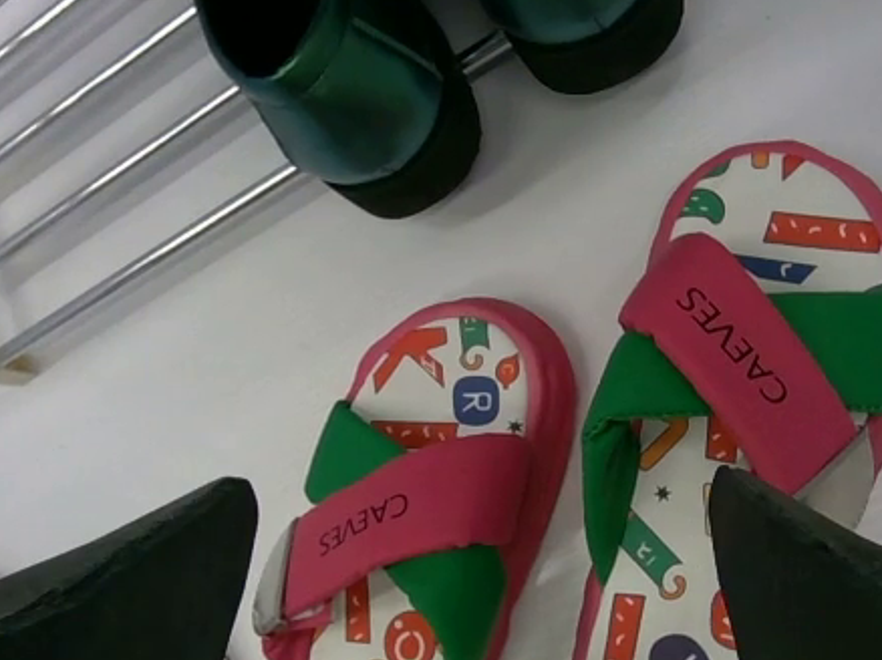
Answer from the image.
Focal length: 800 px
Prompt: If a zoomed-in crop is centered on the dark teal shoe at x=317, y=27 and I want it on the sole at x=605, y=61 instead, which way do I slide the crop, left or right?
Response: right

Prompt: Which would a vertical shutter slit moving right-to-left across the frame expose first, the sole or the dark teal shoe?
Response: the sole

